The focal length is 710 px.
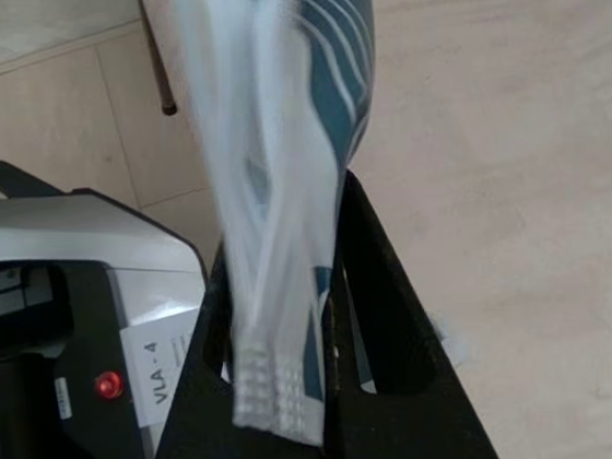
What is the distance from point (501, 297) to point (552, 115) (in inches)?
2.58

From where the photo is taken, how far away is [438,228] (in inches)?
9.06

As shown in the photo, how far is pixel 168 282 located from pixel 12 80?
1.908 ft

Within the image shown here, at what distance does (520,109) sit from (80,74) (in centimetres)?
99.3

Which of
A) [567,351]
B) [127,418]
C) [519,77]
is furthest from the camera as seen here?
[127,418]

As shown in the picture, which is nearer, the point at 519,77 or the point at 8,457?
the point at 519,77

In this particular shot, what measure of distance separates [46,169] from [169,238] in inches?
16.29

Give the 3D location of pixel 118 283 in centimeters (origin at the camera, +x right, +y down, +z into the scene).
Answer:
(-20.4, 5.8, 75.0)

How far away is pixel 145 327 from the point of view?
28.87 inches

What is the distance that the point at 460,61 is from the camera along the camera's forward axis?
0.247 m

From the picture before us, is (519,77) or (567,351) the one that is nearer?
(567,351)

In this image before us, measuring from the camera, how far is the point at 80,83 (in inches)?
43.41

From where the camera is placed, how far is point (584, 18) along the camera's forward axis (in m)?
0.252

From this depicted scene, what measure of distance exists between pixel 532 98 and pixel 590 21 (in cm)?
3.8

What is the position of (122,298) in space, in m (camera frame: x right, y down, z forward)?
(-0.198, 0.074, 0.745)

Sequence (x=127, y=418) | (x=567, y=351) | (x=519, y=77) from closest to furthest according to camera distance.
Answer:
(x=567, y=351), (x=519, y=77), (x=127, y=418)

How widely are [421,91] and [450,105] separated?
11 mm

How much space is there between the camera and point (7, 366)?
77.5 centimetres

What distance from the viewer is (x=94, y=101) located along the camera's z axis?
43.01 inches

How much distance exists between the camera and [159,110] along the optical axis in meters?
1.085

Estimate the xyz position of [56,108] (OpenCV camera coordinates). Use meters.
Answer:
(-0.403, -0.196, 1.091)

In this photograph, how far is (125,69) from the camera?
1.106 m

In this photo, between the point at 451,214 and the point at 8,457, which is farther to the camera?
the point at 8,457
